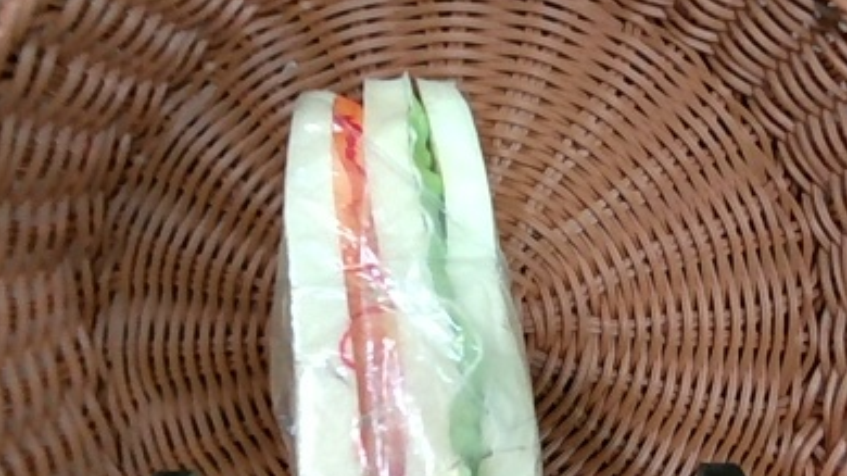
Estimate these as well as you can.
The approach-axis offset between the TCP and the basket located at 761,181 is 4 in.
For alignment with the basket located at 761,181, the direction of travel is right.
